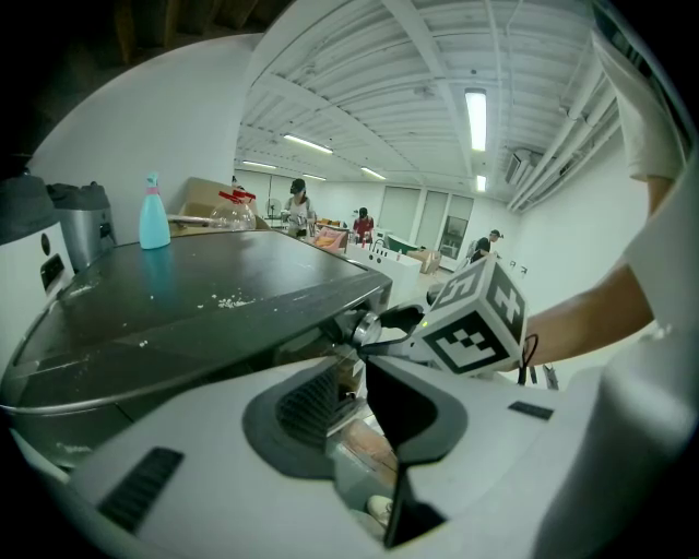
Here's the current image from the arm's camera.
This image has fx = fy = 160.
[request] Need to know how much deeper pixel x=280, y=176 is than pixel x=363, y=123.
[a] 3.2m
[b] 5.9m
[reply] [a]
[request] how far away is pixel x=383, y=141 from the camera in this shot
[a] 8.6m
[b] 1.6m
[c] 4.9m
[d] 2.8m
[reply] [d]
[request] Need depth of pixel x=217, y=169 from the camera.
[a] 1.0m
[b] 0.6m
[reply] [a]
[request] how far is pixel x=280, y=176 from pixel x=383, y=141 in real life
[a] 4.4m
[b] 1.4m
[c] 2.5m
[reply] [a]
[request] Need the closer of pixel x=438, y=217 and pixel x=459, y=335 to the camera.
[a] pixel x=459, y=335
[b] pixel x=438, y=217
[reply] [a]
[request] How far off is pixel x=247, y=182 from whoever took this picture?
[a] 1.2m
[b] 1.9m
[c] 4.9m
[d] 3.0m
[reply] [c]
